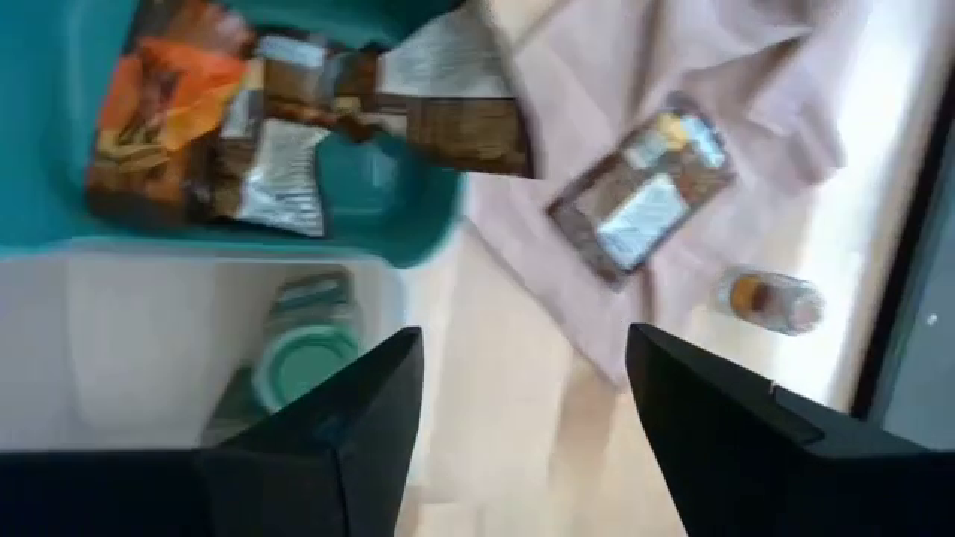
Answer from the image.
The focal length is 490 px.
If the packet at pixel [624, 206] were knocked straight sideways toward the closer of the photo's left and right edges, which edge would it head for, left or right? right
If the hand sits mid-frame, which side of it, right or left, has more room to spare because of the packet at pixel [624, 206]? left
